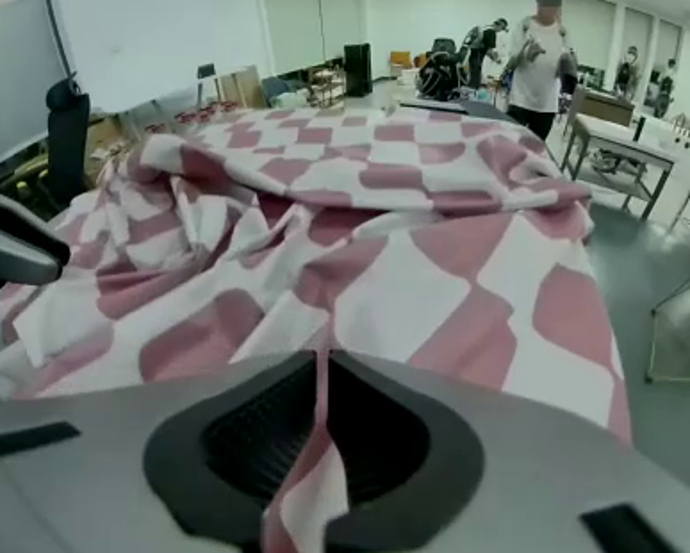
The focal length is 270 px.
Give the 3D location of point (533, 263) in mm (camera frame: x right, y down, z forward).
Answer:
(162, -6, 209)

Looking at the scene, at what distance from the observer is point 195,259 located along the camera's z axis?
0.793 ft

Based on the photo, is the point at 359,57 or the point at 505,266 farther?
the point at 359,57

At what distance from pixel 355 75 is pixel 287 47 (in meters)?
1.741

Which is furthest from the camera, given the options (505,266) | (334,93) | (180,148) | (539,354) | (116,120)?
(334,93)

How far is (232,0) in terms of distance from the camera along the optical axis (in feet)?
5.915

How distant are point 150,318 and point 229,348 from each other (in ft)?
0.276

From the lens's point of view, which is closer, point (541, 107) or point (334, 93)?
point (541, 107)

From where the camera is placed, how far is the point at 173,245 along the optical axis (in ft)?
0.871

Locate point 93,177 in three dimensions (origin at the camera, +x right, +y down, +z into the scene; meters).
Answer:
(-1.498, -0.519, 1.136)

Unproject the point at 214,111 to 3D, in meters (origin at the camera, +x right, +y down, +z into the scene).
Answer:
(-1.072, -1.325, 1.777)

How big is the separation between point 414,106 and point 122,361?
200.5 cm

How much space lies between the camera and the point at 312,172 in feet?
1.103

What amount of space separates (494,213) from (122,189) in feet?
1.611

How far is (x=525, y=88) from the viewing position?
4.562ft

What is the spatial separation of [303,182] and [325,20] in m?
5.228

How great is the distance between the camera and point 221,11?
5.864 feet

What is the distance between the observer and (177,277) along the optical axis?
23.1cm

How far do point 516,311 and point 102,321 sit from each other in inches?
13.87

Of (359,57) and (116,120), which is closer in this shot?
(116,120)

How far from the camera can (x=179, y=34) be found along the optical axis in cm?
158.2

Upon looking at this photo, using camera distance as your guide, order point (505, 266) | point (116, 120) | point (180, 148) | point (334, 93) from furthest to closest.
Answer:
1. point (334, 93)
2. point (116, 120)
3. point (180, 148)
4. point (505, 266)

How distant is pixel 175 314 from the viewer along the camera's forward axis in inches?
8.17
